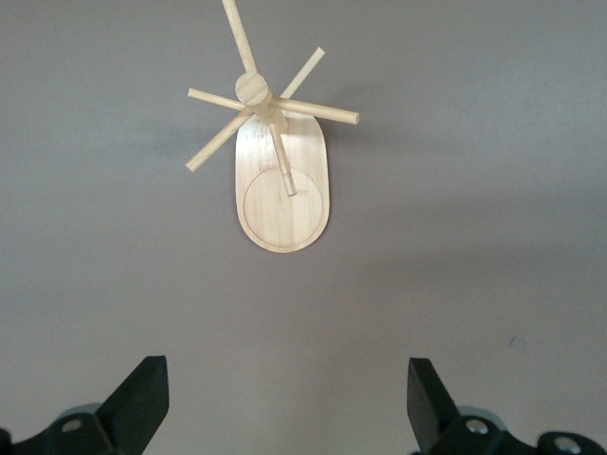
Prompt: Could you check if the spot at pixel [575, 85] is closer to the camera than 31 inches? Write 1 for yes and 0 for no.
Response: 1

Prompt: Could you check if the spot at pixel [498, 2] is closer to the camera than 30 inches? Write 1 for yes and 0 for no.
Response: 1

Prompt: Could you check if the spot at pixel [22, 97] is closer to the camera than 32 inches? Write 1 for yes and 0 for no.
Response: 1

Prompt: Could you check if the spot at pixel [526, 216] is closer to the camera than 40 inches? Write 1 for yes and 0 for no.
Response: 1

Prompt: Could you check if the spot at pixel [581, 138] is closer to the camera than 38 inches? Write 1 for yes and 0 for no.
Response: 1

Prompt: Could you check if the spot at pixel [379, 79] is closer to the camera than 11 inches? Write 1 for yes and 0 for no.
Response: 0

